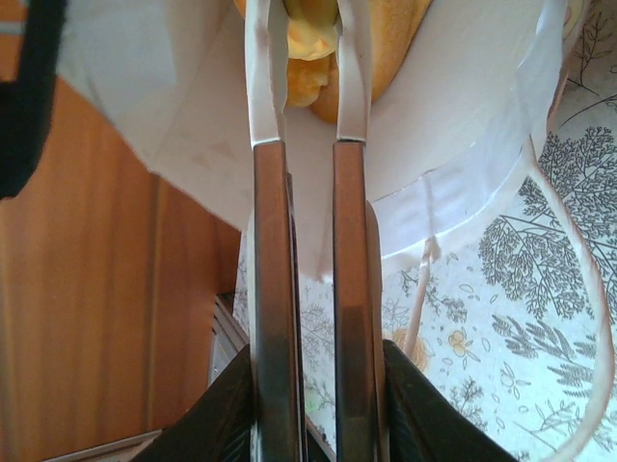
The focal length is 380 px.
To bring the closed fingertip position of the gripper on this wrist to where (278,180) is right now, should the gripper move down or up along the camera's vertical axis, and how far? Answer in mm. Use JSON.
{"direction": "up", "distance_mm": 44}

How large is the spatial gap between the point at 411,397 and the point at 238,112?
0.628 ft

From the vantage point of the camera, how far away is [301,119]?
0.865 ft

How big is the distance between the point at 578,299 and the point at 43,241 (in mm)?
624

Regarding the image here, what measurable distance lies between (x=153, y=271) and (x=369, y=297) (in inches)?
24.66

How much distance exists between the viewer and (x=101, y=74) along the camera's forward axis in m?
0.146

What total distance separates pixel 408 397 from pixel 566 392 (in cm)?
20.1

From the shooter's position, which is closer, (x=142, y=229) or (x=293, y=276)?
(x=293, y=276)

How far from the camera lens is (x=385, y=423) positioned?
0.056 metres

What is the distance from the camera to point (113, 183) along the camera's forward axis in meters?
0.559

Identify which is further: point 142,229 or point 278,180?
point 142,229

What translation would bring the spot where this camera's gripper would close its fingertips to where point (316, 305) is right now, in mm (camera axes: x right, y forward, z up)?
(6, 328, -48)

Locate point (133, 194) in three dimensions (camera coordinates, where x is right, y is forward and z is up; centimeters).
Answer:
(-27.3, 57.8, 6.1)

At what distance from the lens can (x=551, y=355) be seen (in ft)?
0.698

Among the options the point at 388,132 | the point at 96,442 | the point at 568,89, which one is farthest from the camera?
the point at 96,442

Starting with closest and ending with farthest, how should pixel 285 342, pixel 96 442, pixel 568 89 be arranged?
1. pixel 285 342
2. pixel 568 89
3. pixel 96 442

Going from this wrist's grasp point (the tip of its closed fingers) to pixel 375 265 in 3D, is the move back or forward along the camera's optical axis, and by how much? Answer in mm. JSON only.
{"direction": "back", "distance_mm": 20}

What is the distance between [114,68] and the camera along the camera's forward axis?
149 mm

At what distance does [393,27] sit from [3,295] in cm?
61.0

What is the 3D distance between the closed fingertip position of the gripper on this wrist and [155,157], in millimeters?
124

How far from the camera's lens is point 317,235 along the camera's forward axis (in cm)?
23.1

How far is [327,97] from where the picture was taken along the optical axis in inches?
10.07

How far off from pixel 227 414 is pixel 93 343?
67.3 cm

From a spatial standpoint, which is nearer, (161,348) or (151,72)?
(151,72)

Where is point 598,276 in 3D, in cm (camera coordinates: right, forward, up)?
(15.0, 19.3, -2.2)

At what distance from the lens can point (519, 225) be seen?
0.228 m

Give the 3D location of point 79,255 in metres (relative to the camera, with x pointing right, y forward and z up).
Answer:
(-0.349, 0.564, -0.032)
